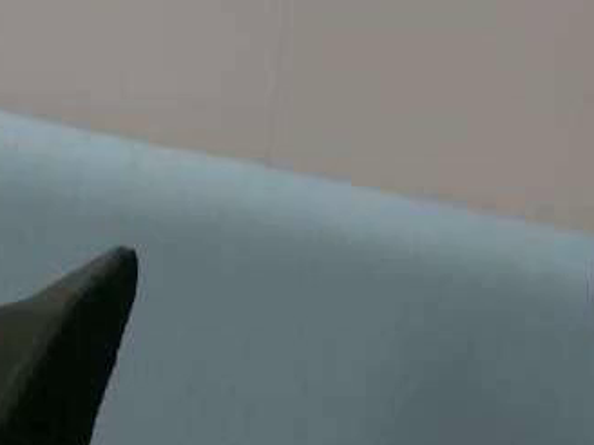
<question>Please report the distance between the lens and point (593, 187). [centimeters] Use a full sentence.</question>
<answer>Point (593, 187) lies at roughly 71.2 centimeters from the camera.</answer>
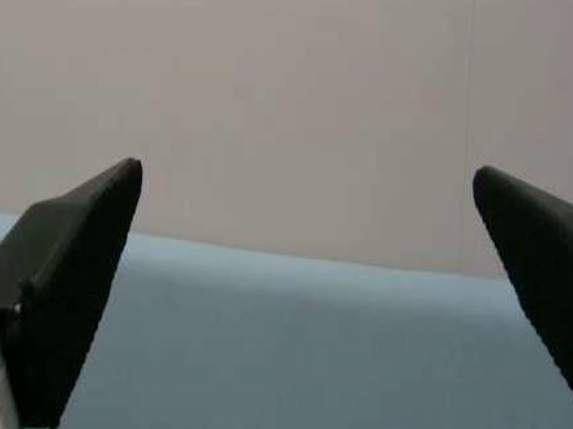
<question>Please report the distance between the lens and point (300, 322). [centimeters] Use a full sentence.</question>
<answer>Point (300, 322) lies at roughly 37.1 centimeters from the camera.</answer>
